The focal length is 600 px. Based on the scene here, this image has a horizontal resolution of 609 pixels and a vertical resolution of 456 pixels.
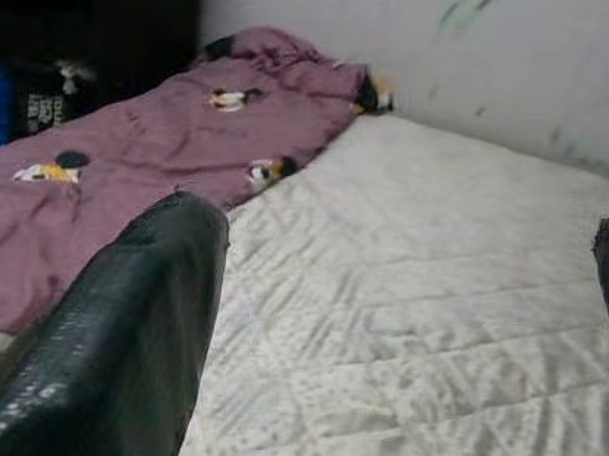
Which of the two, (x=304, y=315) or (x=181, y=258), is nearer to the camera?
(x=181, y=258)

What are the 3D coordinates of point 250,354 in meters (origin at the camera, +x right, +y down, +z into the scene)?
(-0.059, 0.143, 0.694)

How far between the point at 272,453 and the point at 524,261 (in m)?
0.541

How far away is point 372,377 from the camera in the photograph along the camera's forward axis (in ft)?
2.231

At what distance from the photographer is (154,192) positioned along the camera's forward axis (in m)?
0.936

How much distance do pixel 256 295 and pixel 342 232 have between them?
21.9cm

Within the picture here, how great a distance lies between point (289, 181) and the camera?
3.555 feet

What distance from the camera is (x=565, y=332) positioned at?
786mm

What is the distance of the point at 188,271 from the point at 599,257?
0.232 feet

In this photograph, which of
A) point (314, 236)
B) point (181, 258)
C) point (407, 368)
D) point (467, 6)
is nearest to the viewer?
point (181, 258)

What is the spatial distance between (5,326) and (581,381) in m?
0.657

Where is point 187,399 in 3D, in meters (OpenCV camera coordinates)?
(-0.016, 0.024, 0.088)

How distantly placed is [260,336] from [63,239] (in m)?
0.298

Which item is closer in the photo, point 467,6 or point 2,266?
point 2,266

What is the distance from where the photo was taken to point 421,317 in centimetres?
78.0

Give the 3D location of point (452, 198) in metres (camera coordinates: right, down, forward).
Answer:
(0.282, -0.055, 1.102)

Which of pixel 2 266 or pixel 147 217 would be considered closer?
pixel 147 217

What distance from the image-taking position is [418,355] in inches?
28.26

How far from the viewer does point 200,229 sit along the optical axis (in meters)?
0.088

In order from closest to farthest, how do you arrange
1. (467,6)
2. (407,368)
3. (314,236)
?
(407,368) < (314,236) < (467,6)

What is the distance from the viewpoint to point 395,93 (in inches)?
57.77

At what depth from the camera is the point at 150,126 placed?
116.4cm

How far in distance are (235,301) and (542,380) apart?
0.391m
